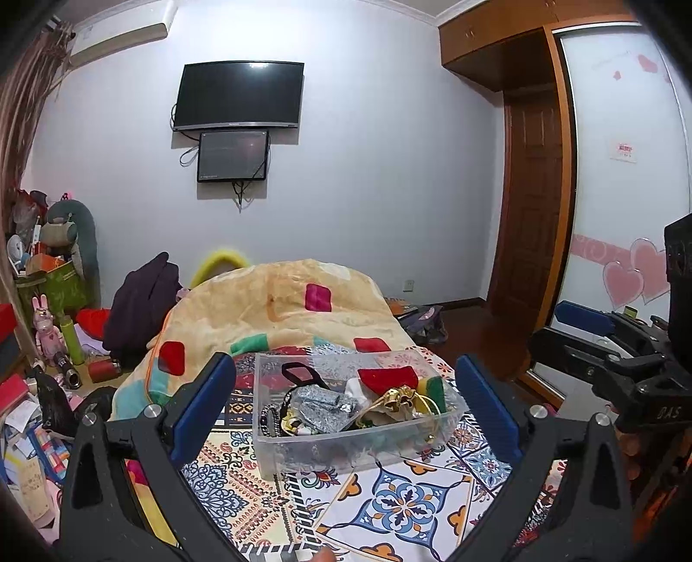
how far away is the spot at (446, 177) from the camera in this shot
The camera is 181.7 centimeters from the spot at (446, 177).
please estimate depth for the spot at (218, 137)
Around 117.4 centimeters.
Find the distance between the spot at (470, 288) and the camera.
Somewhere near 227.0 centimeters.
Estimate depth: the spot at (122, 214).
Approximately 114.2 centimeters.
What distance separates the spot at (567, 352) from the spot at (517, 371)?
About 165.4 centimeters.
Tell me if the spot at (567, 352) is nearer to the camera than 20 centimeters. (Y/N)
Y
